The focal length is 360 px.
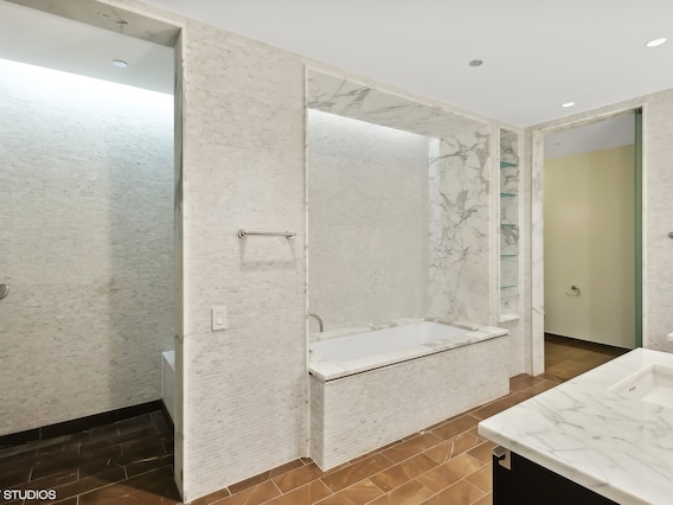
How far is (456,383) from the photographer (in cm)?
274

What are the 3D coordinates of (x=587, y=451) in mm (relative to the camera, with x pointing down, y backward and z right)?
(450, -819, 569)

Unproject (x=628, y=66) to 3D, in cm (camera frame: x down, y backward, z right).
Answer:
(-121, -236, 191)

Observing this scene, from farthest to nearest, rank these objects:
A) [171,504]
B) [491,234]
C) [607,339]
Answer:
[607,339], [491,234], [171,504]

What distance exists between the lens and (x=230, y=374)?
1946 millimetres

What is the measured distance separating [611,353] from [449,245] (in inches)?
102

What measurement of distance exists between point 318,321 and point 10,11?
2639mm

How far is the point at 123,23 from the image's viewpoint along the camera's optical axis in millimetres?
1768

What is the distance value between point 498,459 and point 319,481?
1372 mm

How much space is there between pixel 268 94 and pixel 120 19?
0.76m

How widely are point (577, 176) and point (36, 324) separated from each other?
5.81 metres

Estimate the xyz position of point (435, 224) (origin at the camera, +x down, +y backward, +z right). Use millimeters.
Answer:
(-288, -3749, 1026)

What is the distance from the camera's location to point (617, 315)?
14.4 ft

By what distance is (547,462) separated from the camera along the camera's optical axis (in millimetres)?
800

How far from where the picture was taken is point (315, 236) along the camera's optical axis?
3.07m

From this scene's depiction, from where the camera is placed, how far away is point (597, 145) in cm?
428

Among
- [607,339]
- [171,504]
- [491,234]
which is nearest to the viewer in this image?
[171,504]

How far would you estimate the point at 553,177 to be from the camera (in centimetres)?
499

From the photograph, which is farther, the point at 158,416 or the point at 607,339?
the point at 607,339

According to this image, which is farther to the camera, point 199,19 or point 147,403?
point 147,403

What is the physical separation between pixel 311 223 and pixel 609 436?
8.03 feet

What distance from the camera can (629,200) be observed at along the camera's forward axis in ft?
13.8

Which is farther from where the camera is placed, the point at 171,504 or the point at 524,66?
the point at 524,66
